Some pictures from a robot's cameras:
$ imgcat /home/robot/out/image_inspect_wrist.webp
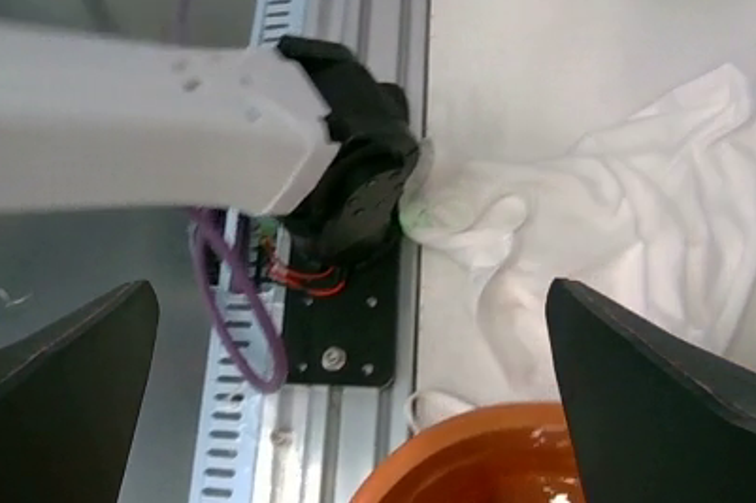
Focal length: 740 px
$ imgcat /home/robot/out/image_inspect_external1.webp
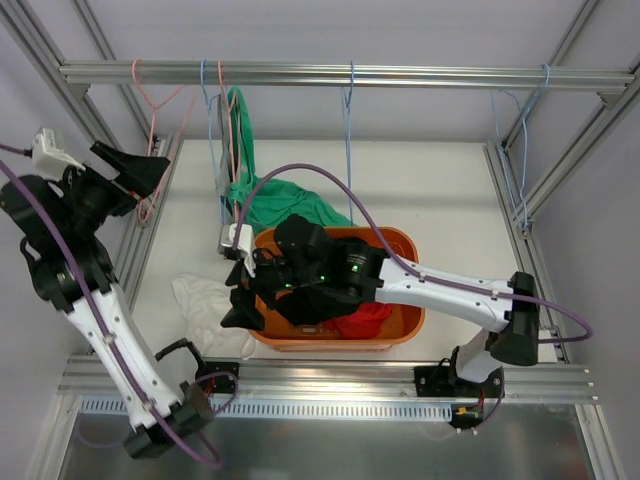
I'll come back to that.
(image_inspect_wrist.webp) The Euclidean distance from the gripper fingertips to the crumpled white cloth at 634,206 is 0.316 metres.
